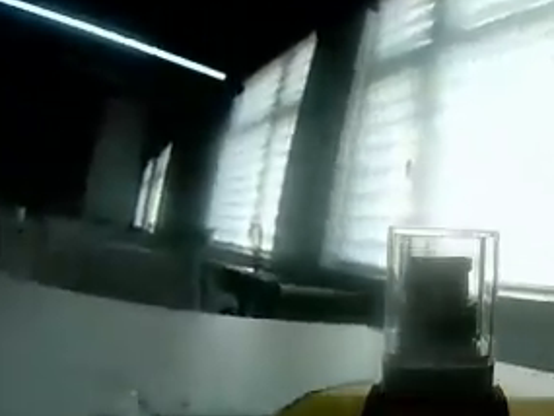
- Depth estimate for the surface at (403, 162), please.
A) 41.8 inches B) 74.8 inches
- B
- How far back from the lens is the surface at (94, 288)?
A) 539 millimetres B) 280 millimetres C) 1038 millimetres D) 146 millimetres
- C
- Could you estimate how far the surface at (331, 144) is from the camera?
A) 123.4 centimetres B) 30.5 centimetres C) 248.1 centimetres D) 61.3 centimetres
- C
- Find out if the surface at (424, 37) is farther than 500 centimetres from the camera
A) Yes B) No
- B
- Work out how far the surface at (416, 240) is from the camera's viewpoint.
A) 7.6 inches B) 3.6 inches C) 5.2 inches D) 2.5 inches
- B
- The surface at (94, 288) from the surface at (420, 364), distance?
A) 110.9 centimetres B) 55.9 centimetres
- A
